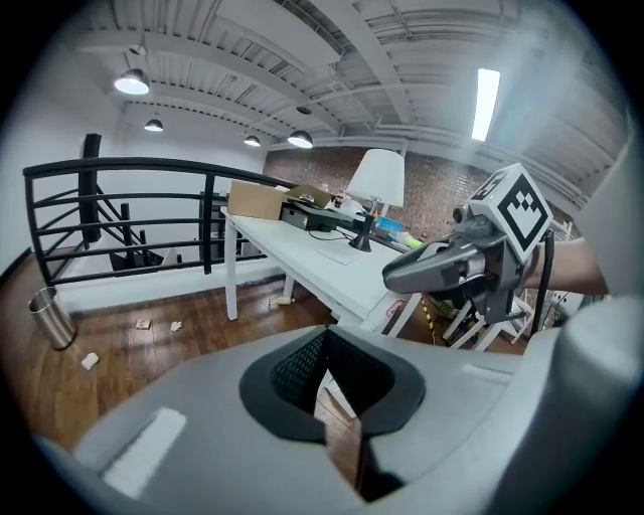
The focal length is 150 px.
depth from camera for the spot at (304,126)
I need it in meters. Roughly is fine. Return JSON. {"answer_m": 3.91}
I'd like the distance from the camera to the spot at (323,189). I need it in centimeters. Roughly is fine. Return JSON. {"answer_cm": 144}
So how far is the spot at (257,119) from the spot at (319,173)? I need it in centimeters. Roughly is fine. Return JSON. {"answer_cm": 249}
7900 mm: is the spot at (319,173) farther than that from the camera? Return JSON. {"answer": false}
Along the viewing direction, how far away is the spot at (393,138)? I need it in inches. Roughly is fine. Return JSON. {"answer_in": 100}
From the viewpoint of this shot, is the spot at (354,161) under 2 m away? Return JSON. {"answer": false}
